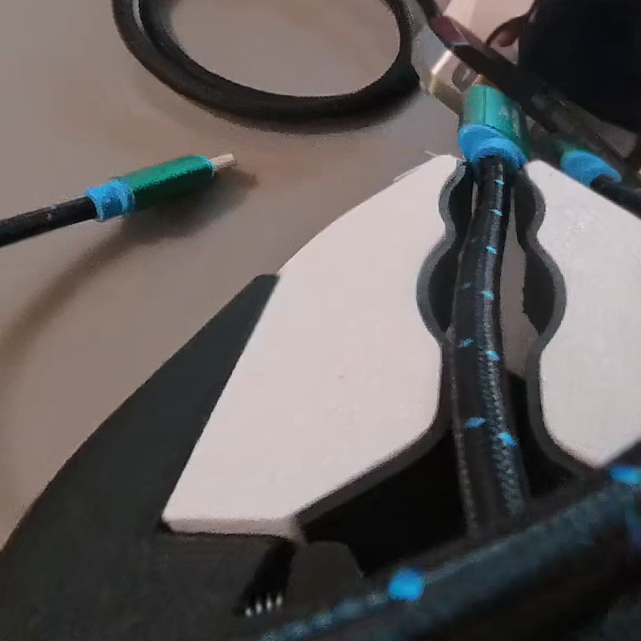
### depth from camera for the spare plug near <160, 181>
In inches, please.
That's 8.0 inches.

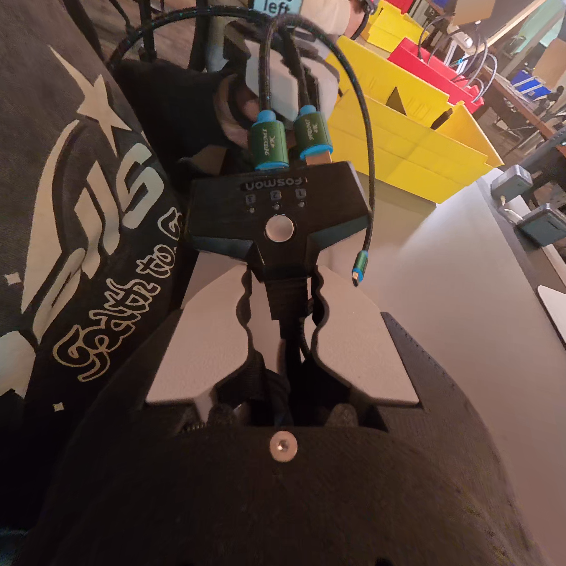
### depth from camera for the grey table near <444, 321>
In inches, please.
That's 12.2 inches.

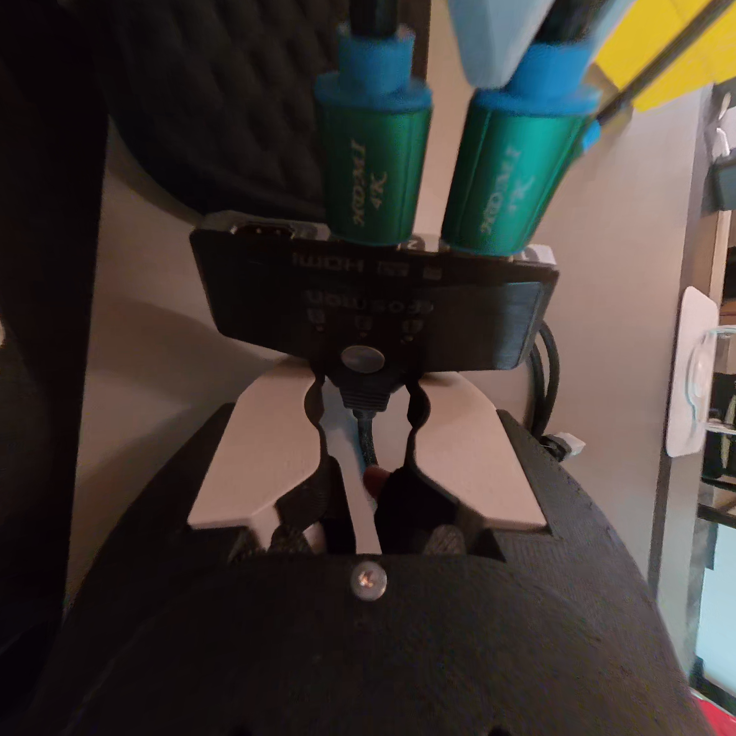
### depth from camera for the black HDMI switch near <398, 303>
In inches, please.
That's 3.2 inches.

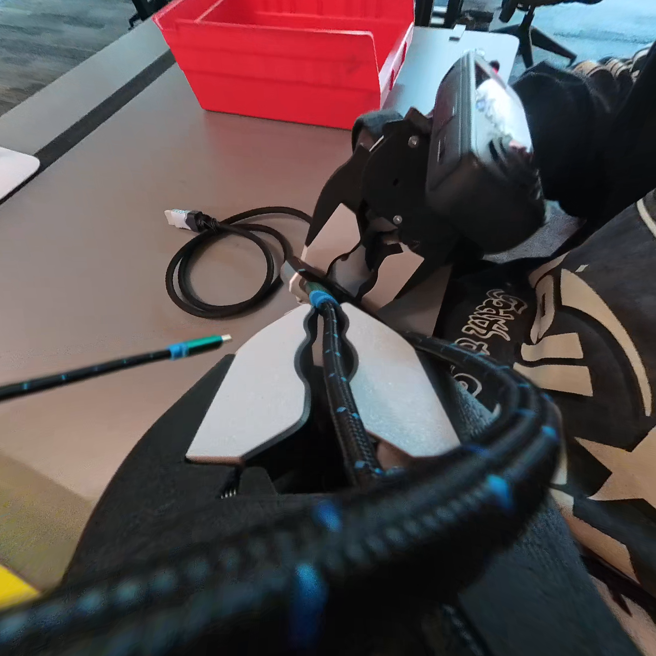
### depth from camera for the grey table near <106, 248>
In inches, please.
That's 12.5 inches.

